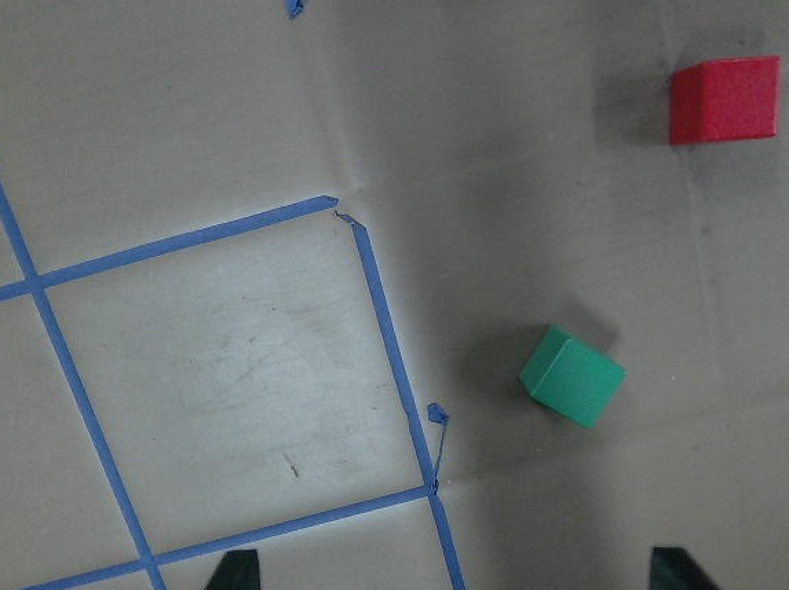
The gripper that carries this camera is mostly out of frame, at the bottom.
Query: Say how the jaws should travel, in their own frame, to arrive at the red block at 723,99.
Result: Shift 18.2 centimeters right, 17.5 centimeters up and 26.2 centimeters forward.
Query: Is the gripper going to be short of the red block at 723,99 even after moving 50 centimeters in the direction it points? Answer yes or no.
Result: no
